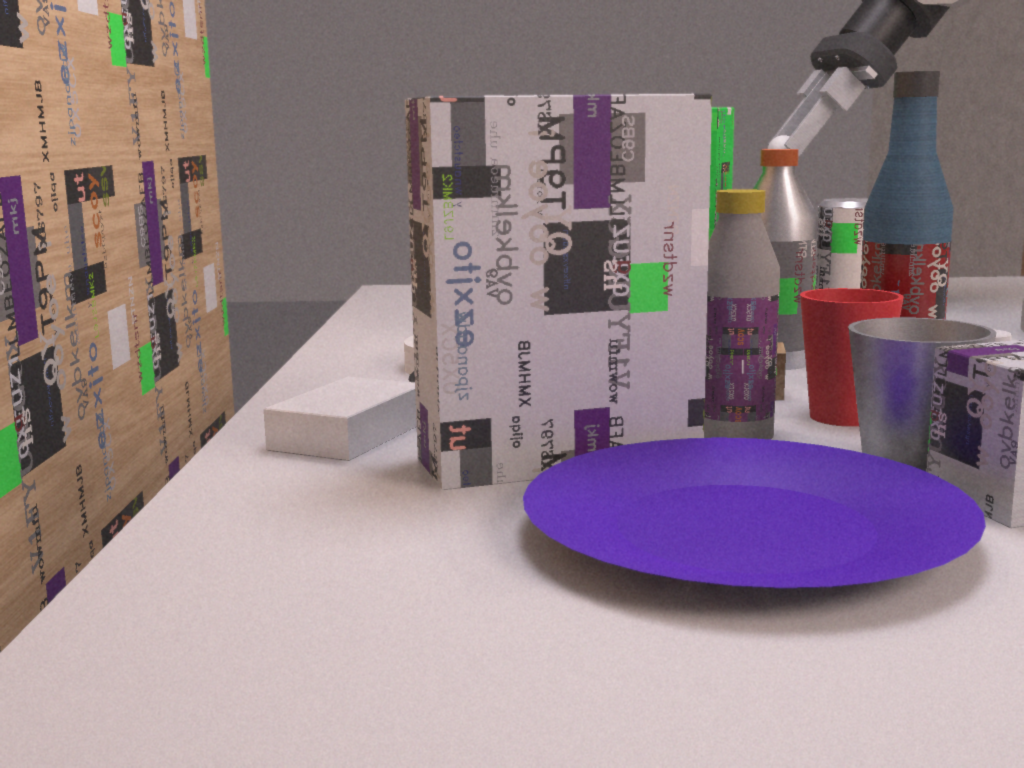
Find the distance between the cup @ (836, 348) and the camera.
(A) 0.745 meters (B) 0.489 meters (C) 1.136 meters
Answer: A
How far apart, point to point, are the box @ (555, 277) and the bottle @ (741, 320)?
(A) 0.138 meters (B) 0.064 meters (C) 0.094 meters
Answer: A
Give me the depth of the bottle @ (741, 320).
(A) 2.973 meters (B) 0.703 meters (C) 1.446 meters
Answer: B
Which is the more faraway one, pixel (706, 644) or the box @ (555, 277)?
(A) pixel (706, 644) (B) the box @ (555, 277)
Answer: B
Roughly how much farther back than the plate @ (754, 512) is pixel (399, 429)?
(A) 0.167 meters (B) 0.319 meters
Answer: A
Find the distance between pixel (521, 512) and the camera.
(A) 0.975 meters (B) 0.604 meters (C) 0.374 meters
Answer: B
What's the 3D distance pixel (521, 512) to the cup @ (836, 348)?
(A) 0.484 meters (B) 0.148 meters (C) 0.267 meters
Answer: C
